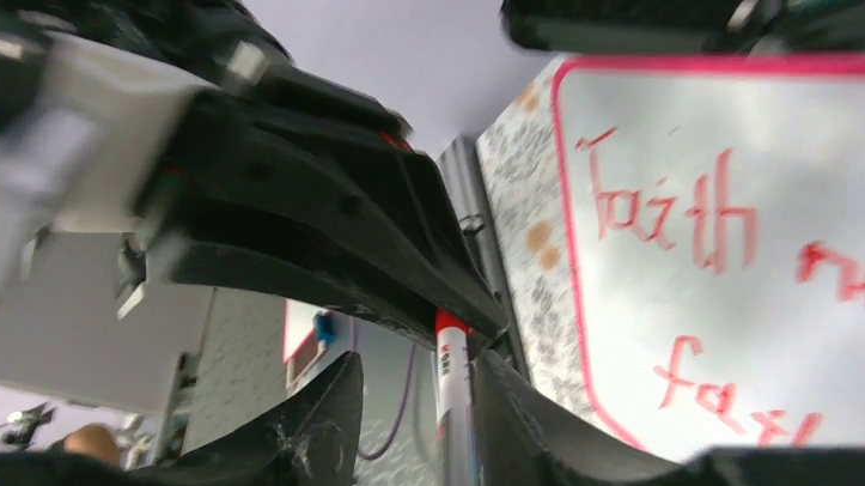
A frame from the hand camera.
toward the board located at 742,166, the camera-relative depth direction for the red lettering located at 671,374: closer
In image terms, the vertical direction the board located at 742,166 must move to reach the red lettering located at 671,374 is down.
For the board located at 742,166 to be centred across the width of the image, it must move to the left.
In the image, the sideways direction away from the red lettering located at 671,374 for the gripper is left.
